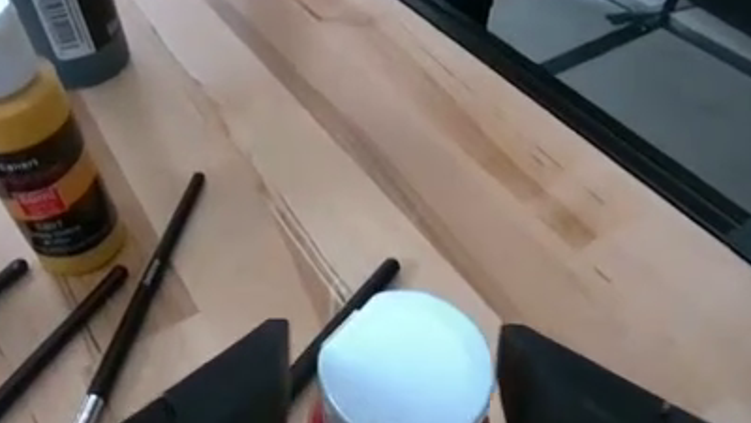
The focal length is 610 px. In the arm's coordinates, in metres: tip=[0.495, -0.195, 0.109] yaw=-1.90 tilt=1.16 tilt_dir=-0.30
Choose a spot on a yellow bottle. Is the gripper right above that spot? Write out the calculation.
Yellow bottle: at (4, 100)
Where the gripper would land: (400, 361)
Error right in the picture ≈ -0.112 m
Error up in the picture ≈ 0.096 m
Picture right, in the arm's axes = (cos(yaw), sin(yaw)) = (cos(-1.90), sin(-1.90)) = (-0.323, -0.946)
Picture up, in the arm's axes = (-sin(yaw), cos(yaw)) = (0.946, -0.323)
Move = error right · picture right + error up · picture up = -0.112 · (-0.323, -0.946) + 0.096 · (0.946, -0.323) = (0.127, 0.075) m
Goal = tip + move = (0.495, -0.195) + (0.127, 0.075) = (0.622, -0.120) m
Length of the move = √(0.127² + 0.075²) = 0.147 m
Lined up (within 0.02 m)? 0.147 ≥ 0.02, so no
